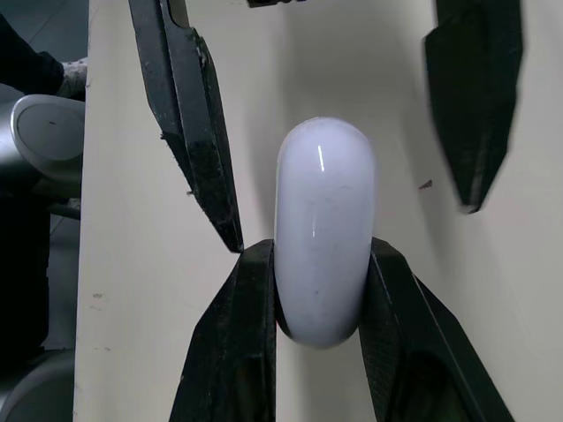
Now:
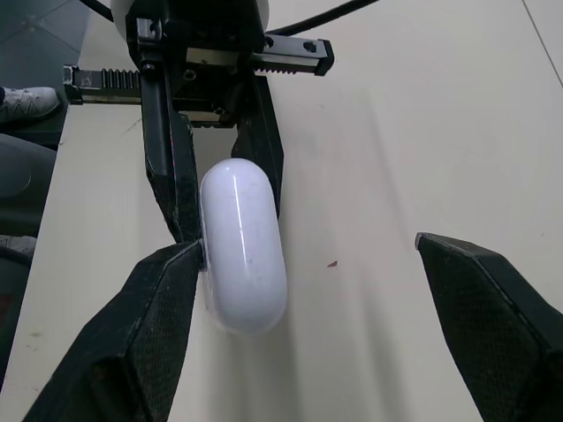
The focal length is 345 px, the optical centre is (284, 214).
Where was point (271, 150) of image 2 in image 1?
moved
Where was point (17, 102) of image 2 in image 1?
[75, 75]
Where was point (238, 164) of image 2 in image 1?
moved
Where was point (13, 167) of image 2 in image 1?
[66, 129]
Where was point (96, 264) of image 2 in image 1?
[146, 214]
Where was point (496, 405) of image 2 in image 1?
on the gripper
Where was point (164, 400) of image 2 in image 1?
on the gripper
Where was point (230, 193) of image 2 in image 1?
moved
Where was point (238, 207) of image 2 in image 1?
moved
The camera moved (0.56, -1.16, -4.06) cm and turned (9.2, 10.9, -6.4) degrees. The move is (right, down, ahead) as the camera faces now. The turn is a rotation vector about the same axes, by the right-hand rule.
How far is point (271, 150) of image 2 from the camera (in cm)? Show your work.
In image 1: it moved, so can't triangulate
Depth by eye ≈ 13.7 cm
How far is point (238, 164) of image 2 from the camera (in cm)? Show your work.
In image 1: it moved, so can't triangulate
Depth by eye ≈ 10.9 cm
